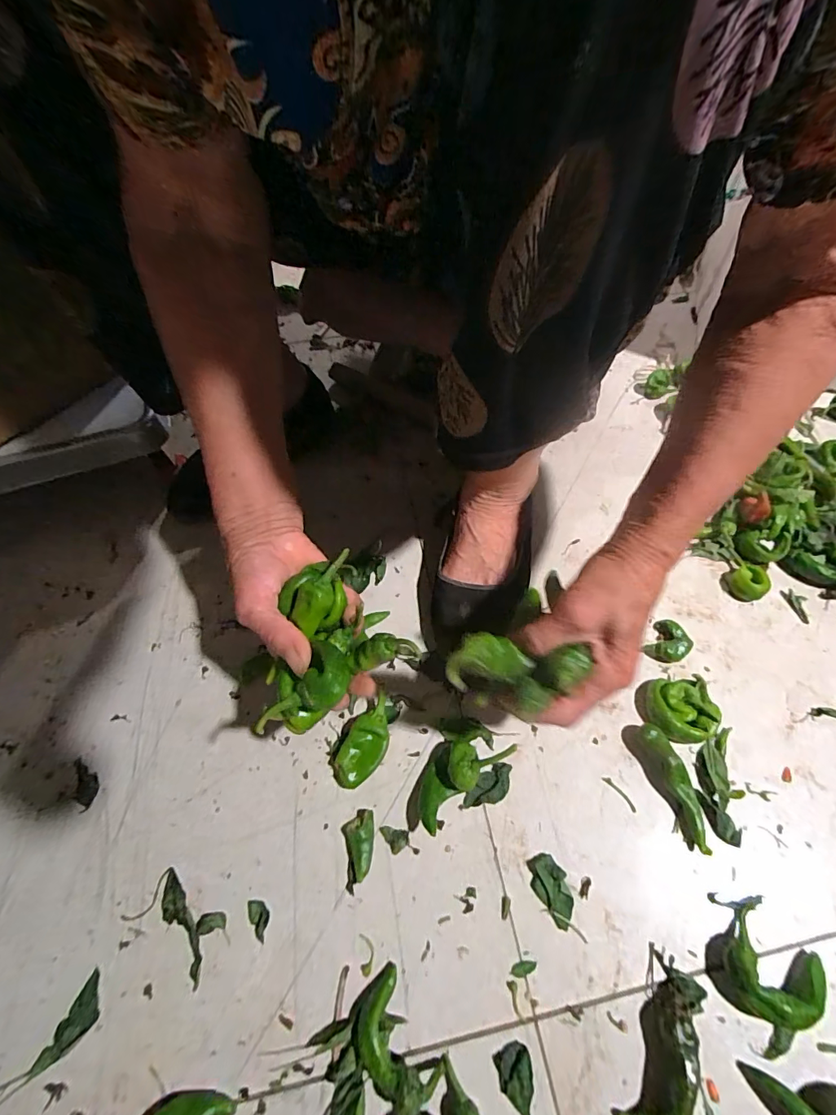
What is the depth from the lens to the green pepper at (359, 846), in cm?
33.1
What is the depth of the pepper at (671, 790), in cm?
34.5
